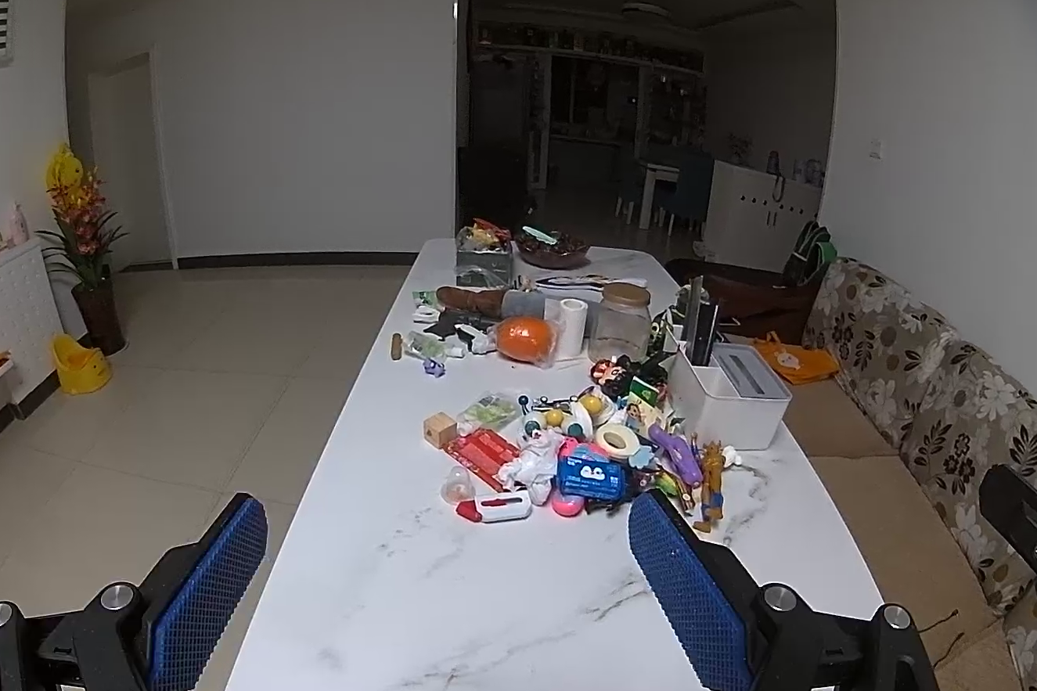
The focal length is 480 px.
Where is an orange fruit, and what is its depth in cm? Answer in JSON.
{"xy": [526, 340], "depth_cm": 87.3}
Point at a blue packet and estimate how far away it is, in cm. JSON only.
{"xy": [592, 476], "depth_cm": 55.9}
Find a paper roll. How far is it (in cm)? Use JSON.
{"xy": [573, 328], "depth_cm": 90.0}
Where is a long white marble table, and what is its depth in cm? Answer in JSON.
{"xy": [495, 645], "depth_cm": 42.8}
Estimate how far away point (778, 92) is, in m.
3.29
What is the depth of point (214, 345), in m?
2.46
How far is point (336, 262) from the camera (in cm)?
353.7
